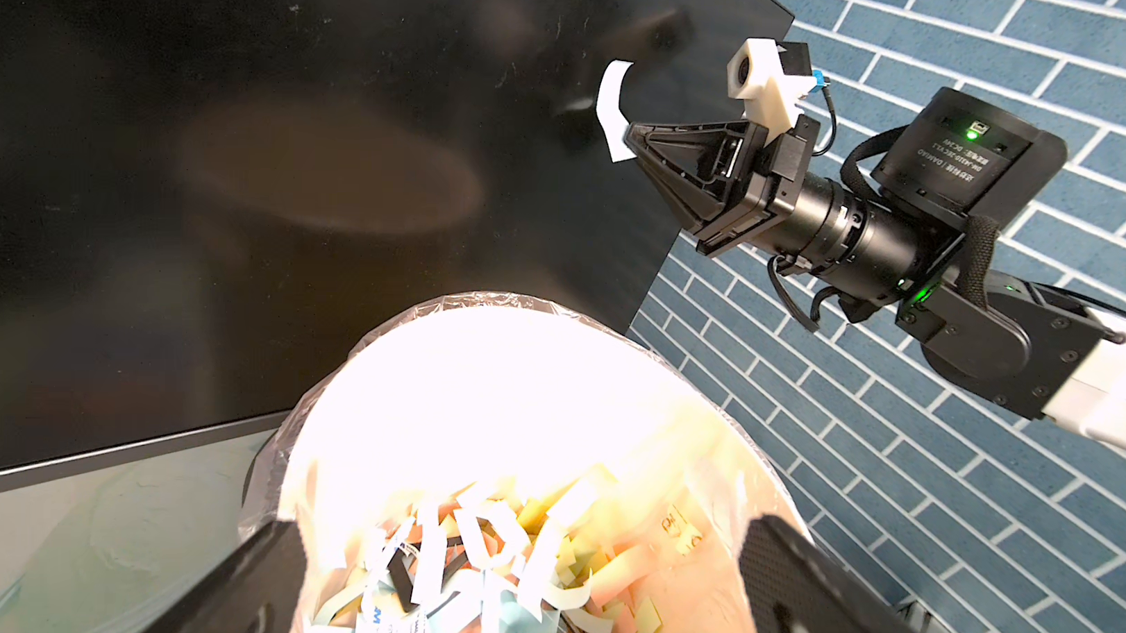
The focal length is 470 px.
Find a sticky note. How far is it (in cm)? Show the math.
Position in the image: (610, 98)
Edges: (613, 61), (616, 162)
Apparent size = sqrt((616 - 613)**2 + (162 - 61)**2) = 101 px
Real size ~ 6.7 cm
Distance from the camera = focal length * real size / apparent size = 470 * 6.7 / 101 = 31.2 cm
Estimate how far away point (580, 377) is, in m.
0.32
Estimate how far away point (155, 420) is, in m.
0.28
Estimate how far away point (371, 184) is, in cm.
27.3
